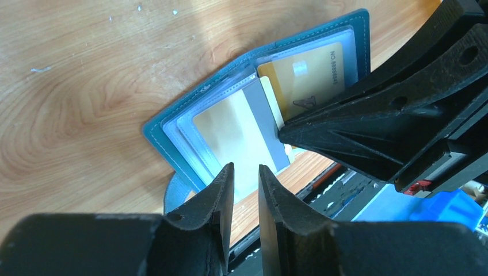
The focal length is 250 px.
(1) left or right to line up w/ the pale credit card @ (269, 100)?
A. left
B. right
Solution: B
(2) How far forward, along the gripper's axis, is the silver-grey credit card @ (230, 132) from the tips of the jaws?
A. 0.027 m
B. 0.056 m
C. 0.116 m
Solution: A
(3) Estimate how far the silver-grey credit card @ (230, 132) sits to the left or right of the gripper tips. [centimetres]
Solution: left: 1.1 cm
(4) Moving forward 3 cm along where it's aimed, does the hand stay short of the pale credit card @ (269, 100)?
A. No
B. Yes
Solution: B
